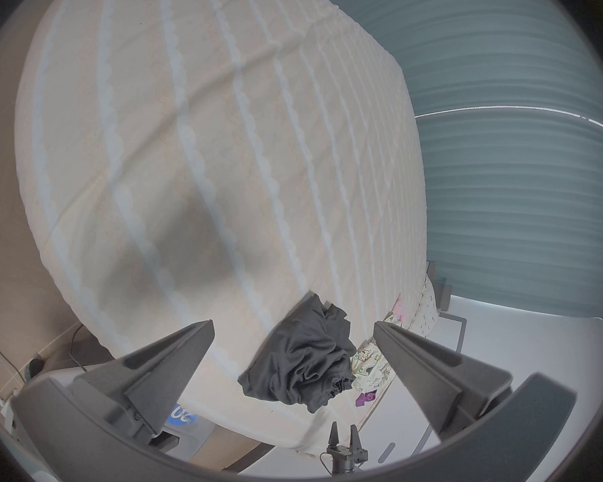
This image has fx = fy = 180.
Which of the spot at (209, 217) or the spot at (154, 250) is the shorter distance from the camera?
the spot at (154, 250)
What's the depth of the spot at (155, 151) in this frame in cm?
11.5 cm
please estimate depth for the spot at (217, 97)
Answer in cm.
14.3 cm
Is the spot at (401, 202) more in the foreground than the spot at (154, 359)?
no
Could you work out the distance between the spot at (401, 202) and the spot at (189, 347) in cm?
69.7 cm
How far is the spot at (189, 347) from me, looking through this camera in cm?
6.0 cm
